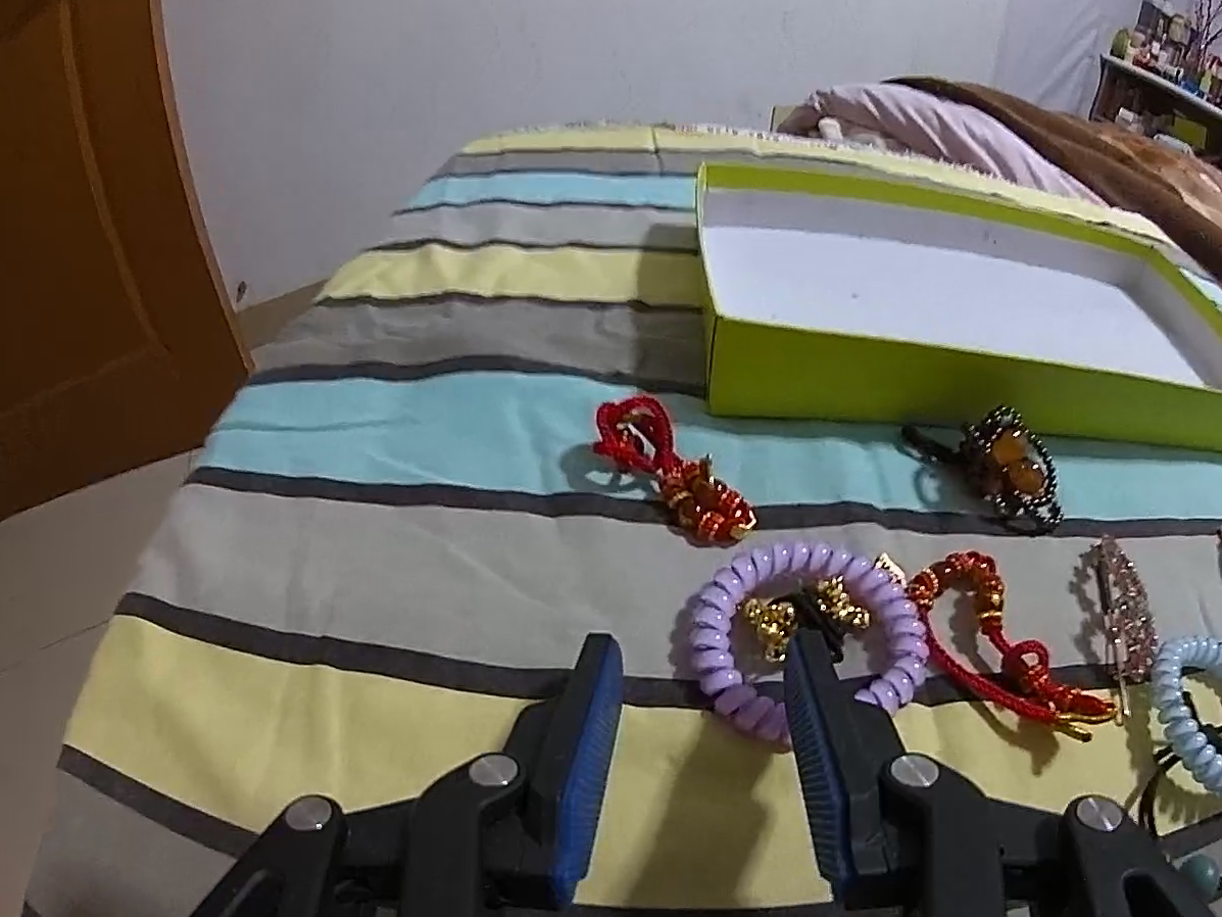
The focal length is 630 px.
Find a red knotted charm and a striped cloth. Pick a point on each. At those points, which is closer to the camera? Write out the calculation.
Red knotted charm: at (637, 434), depth ≈ 17.3 cm
Striped cloth: at (399, 535), depth ≈ 15.3 cm
Comparison: 15.3 < 17.3
Closer: striped cloth
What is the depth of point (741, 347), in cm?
17.4
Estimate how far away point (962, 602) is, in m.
0.153
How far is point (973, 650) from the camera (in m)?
0.143
